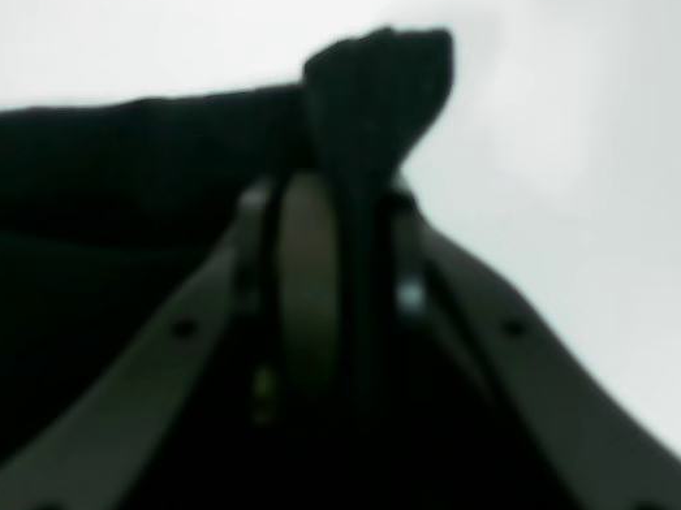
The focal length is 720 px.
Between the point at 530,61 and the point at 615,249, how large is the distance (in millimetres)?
38

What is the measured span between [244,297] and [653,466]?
4.8 centimetres

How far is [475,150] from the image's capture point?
5.23 inches

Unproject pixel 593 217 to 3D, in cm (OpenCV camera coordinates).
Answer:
(4.6, -0.7, 12.9)

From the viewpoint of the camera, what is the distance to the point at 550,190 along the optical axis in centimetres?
13.0

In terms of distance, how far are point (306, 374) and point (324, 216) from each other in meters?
0.022

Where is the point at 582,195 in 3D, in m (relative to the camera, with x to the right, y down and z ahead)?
(0.044, -0.011, 0.129)

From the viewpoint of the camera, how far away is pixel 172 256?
0.143 m

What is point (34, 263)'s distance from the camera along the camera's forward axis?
0.485ft

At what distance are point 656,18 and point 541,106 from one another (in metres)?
0.026

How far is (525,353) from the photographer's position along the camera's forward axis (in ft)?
0.254

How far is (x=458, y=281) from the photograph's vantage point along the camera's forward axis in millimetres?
90

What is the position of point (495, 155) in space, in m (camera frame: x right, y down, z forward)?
(0.029, -0.018, 0.132)

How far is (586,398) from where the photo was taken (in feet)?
0.231

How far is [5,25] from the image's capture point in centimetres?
14.9

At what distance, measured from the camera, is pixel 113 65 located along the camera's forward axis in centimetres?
14.5
